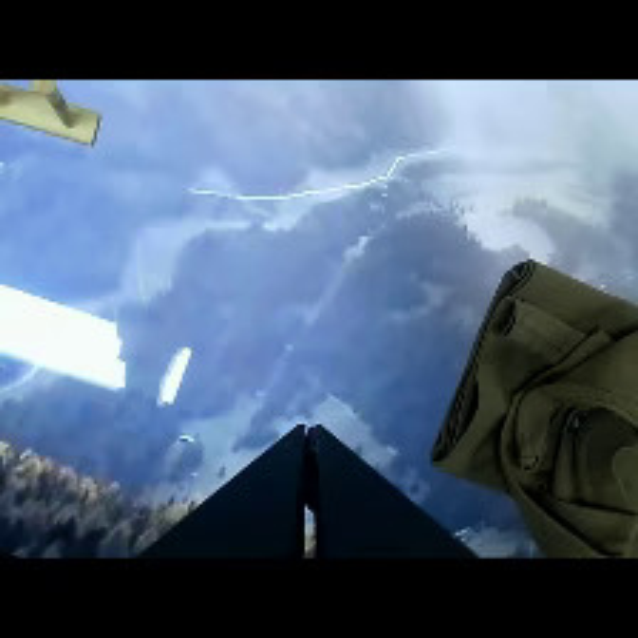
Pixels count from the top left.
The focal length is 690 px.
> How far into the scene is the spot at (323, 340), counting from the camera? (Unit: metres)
Roughly 0.505 metres.
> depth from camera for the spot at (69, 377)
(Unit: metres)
0.467 metres from the camera.
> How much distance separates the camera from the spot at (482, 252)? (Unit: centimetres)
Roughly 52.9 centimetres from the viewpoint.
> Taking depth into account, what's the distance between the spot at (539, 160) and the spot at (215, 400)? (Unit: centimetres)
Roughly 30.9 centimetres in a straight line.
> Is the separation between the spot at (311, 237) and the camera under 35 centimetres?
No
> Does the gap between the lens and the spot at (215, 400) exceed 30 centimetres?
Yes
